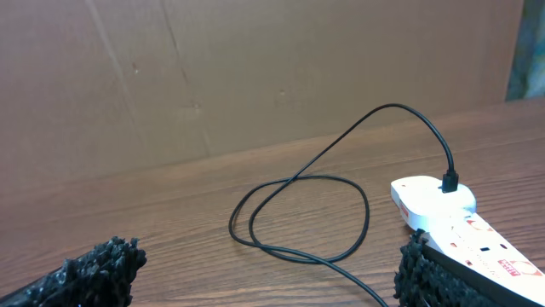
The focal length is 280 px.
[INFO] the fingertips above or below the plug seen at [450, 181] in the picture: below
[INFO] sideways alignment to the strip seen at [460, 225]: 20 cm to the right
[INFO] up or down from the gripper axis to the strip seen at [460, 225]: down
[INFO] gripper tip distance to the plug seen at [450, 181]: 27 cm
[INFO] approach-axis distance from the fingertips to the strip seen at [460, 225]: 16 cm
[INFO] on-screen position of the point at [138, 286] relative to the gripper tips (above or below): below
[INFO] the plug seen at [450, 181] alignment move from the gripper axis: 19 cm to the right, 8 cm down
